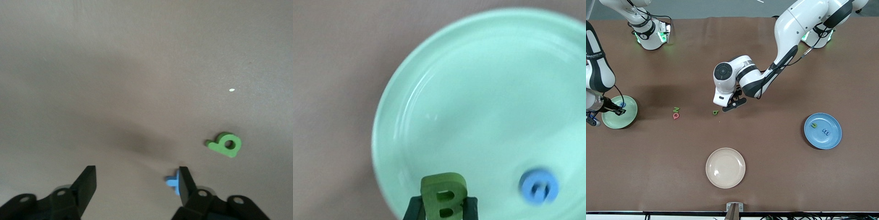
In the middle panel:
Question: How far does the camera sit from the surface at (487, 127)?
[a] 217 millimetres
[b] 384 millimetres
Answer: a

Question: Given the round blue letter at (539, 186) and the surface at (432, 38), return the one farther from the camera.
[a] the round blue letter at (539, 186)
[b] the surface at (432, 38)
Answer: a

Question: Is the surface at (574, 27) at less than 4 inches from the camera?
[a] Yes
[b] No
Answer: b

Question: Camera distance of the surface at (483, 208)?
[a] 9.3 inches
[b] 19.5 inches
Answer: a

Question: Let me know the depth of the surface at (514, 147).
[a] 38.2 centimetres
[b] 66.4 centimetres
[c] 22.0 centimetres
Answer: c

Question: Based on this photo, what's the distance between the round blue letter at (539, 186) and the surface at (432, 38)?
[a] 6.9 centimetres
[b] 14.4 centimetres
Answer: b

